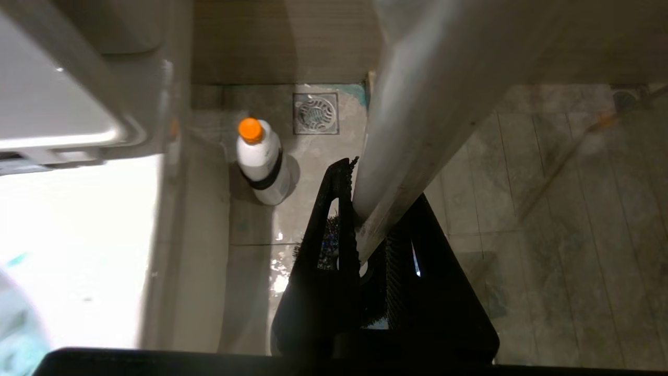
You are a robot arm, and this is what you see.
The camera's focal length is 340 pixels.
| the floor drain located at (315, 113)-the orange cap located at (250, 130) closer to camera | the orange cap |
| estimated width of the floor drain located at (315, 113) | 101 mm |
